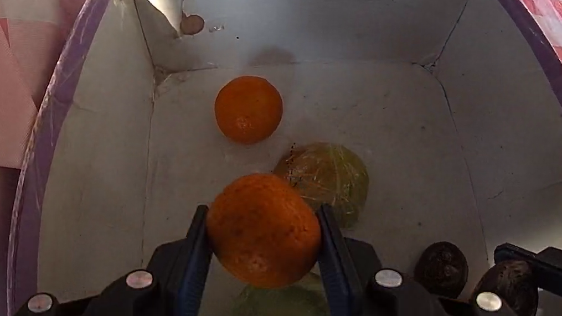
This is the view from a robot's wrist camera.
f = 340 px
If the robot picked up the orange at 262,228, which horizontal direction would it need to carry it to reach the dark round fruit at 440,268? Right
Imagine the robot picked up the dark round fruit at 440,268 and placed it at the orange at 262,228. Would it have moved the object closer to the camera or farther from the camera? Closer
Is the orange at 262,228 less than 0.8 inches wide from edge to edge? No
